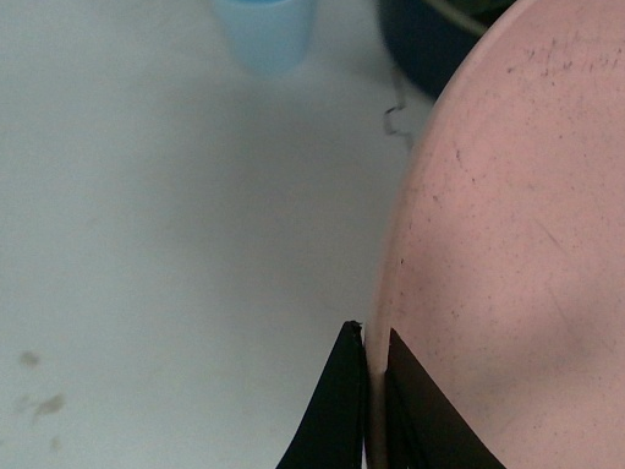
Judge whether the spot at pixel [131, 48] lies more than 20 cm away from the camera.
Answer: Yes
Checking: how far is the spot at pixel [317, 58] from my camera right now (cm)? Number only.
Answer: 35.2
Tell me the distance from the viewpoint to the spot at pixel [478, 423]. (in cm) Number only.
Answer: 12.6
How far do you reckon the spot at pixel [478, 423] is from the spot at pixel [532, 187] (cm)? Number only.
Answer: 6.7
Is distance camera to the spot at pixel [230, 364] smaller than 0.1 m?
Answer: No
